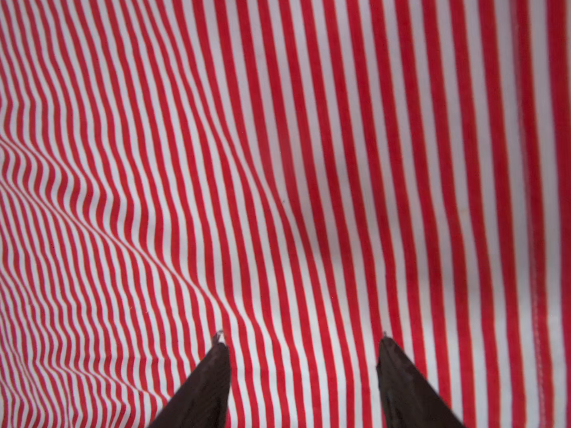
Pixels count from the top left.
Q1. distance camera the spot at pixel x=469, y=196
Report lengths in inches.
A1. Estimated at 4 in.

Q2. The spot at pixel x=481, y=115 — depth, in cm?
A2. It's about 10 cm away.

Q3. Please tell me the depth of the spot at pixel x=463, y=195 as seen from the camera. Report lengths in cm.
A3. About 10 cm.

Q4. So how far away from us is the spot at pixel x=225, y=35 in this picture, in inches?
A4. Somewhere near 5 in.

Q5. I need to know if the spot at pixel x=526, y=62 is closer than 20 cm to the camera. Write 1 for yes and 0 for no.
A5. 1

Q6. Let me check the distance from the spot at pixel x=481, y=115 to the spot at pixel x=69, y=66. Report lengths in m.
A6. About 0.21 m apart.

